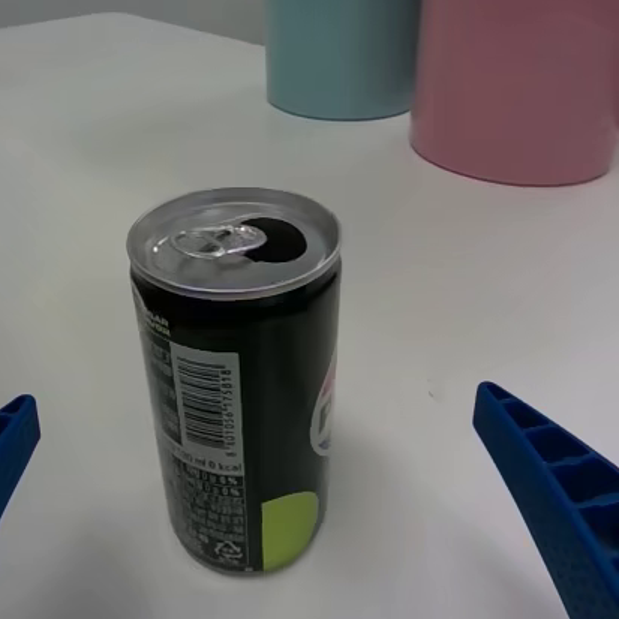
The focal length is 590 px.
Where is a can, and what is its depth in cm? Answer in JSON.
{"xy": [237, 319], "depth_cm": 12.6}
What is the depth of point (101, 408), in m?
0.23
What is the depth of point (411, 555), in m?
0.18
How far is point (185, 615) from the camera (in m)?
0.17
